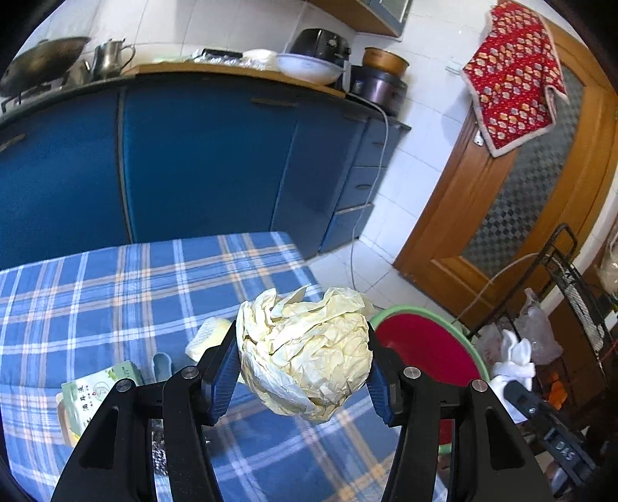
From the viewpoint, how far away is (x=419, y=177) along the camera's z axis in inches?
44.09

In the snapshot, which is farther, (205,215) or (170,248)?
(205,215)

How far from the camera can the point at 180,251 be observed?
11.68 inches

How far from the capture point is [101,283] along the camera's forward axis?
0.219 m

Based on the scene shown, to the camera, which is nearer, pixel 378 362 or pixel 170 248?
pixel 378 362

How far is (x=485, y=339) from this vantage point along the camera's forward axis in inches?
21.73

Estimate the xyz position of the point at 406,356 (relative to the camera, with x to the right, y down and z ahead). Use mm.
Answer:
(204, 183, 415)

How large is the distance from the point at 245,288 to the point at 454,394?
0.831 feet

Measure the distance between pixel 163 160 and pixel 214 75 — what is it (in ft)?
0.690

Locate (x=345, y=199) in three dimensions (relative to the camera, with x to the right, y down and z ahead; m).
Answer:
(0.197, -0.304, 1.092)

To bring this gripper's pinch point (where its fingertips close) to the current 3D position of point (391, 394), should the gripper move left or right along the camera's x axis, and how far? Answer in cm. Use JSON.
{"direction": "right", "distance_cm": 3.0}

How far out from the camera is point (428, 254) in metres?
1.170

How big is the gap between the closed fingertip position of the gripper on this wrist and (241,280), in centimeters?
17.7

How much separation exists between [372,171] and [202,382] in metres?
1.220

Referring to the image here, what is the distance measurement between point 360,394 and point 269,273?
18.7cm

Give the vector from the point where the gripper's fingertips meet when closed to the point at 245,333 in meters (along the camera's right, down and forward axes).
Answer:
(-0.025, -0.005, -0.033)

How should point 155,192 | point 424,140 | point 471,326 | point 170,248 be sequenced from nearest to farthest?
point 170,248 < point 155,192 < point 424,140 < point 471,326

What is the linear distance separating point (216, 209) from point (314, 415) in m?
0.614

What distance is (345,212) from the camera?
115.8 centimetres

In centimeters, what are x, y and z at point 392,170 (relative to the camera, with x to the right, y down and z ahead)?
(49.8, -52.5, 120.3)

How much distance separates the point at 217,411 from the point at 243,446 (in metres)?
0.134

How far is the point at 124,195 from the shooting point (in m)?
0.388

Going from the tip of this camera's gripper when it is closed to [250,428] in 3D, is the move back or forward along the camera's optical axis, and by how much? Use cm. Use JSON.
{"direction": "forward", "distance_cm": 3.6}

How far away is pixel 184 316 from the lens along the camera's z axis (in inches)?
9.08

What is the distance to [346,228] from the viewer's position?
1.297m

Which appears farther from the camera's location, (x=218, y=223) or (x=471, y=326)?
(x=471, y=326)

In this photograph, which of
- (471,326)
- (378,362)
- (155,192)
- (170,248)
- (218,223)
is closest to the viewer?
(378,362)
